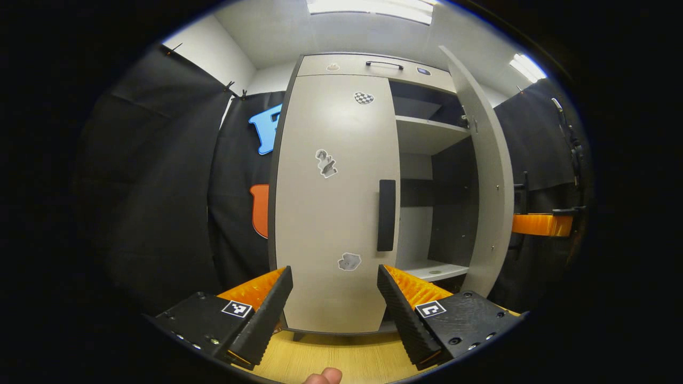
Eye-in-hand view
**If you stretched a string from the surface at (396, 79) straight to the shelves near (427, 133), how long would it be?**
19.7 cm

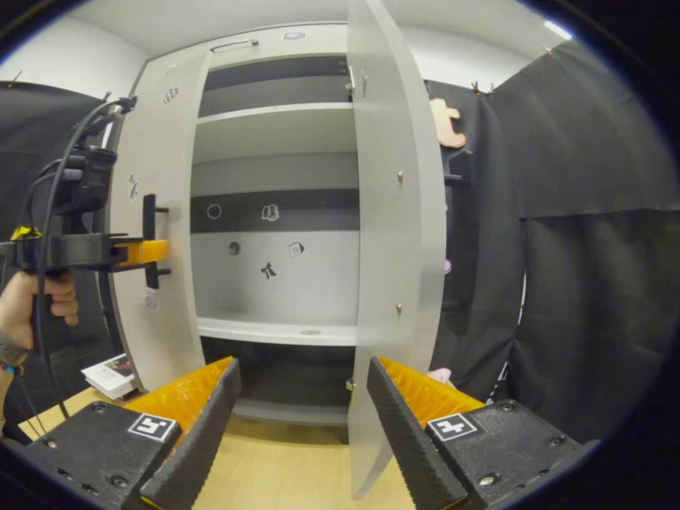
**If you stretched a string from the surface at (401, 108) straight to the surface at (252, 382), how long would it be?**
63.4 cm

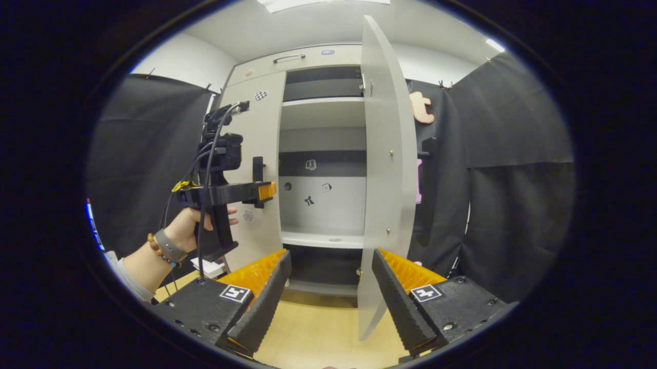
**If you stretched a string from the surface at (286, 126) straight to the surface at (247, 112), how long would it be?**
22.8 cm

